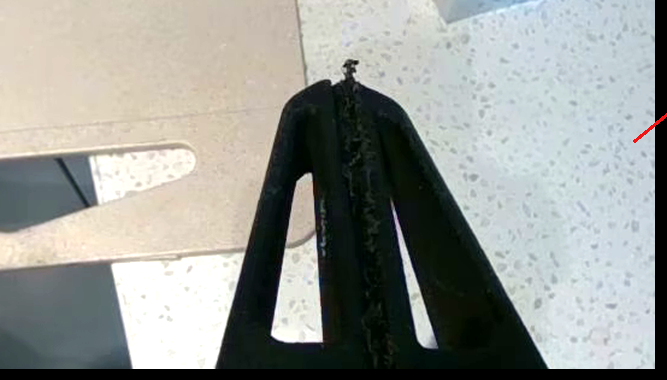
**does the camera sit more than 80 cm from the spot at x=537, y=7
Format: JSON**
{"value": false}

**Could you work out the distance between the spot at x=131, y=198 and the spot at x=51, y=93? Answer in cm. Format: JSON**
{"value_cm": 6.2}

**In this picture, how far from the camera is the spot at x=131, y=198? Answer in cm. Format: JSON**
{"value_cm": 31.1}

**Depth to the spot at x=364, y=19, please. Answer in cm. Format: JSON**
{"value_cm": 35.1}

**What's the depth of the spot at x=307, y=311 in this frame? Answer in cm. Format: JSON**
{"value_cm": 29.5}

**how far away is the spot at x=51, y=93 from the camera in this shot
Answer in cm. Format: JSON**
{"value_cm": 32.6}

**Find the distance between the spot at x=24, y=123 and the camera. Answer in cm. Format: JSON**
{"value_cm": 32.1}

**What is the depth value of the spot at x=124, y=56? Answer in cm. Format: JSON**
{"value_cm": 33.5}

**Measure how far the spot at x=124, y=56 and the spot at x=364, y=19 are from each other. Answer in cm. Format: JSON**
{"value_cm": 10.9}

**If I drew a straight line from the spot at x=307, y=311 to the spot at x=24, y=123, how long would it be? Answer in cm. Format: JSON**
{"value_cm": 14.4}

